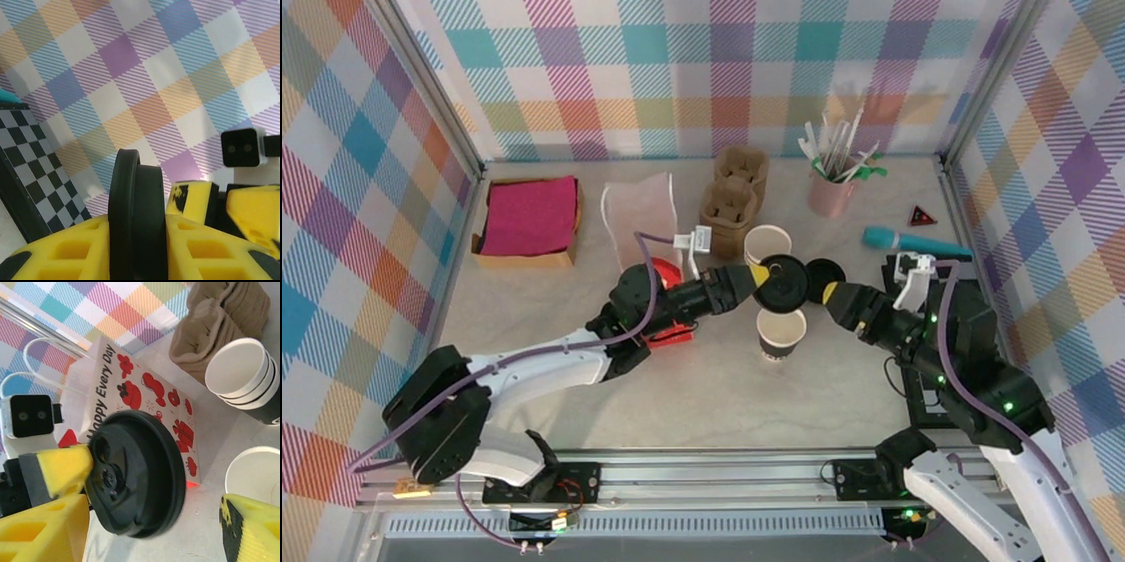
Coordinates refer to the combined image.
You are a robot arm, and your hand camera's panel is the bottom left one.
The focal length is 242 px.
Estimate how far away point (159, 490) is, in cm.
13.9
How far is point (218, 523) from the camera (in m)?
0.41
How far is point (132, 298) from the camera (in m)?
0.72
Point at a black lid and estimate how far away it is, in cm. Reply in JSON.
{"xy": [134, 473], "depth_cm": 14.4}
